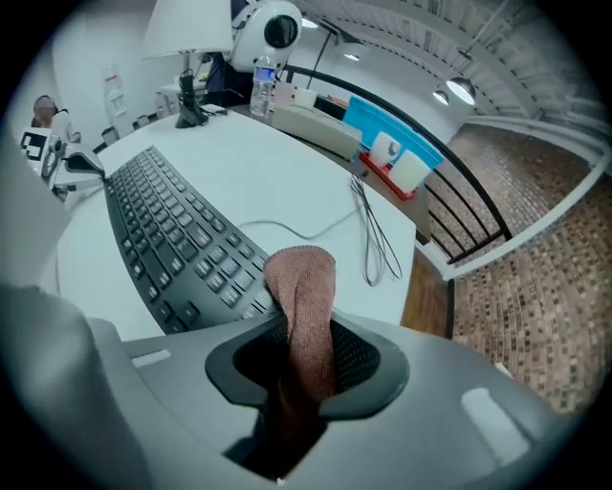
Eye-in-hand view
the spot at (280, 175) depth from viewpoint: 24 cm
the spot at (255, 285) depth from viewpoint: 13 cm
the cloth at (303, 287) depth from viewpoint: 10 cm
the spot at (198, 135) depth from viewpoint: 25 cm
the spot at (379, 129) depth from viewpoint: 42 cm
